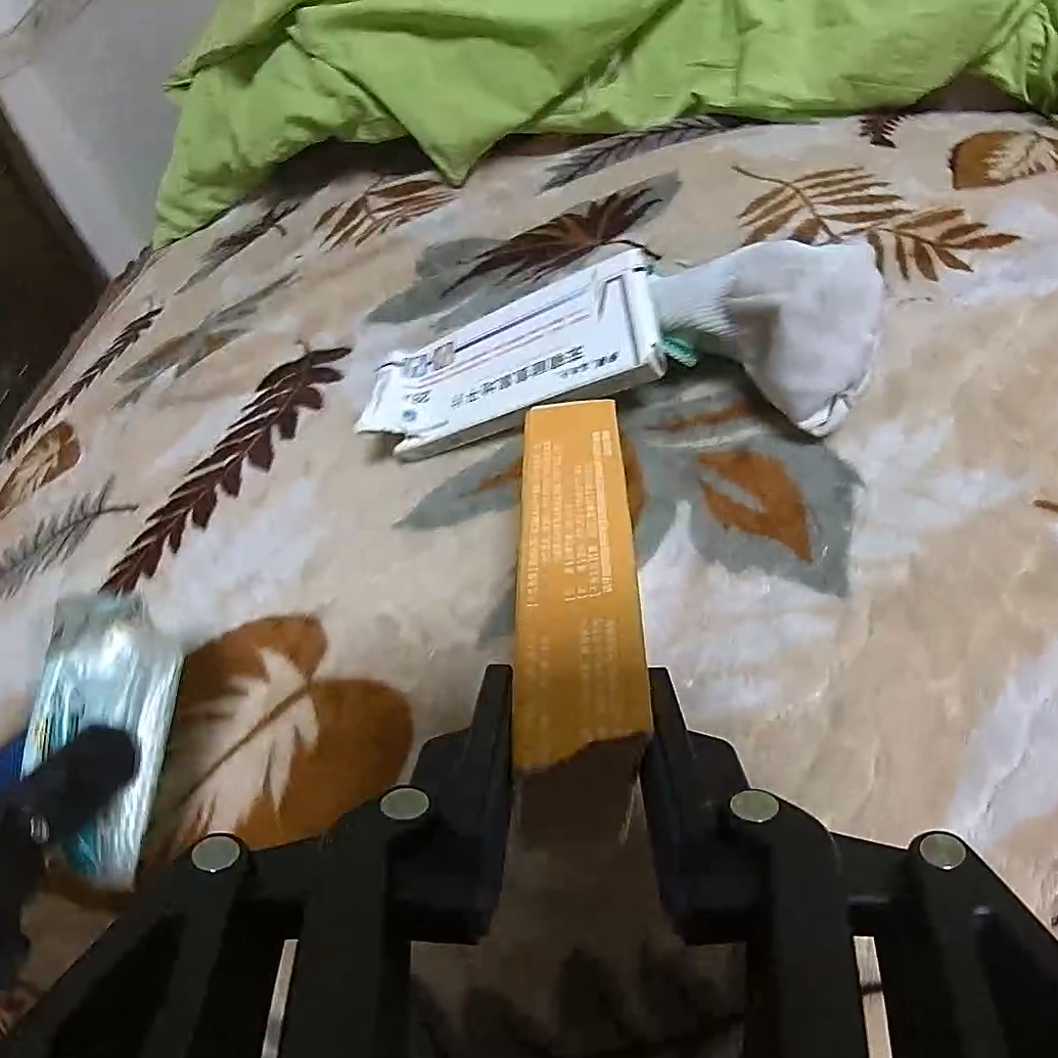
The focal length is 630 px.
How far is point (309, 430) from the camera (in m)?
0.274
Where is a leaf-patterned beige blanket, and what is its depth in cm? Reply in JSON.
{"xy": [992, 530], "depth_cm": 15.8}
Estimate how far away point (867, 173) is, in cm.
31.2
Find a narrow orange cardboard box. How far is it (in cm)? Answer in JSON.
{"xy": [580, 576], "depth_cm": 12.1}
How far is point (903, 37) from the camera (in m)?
0.322
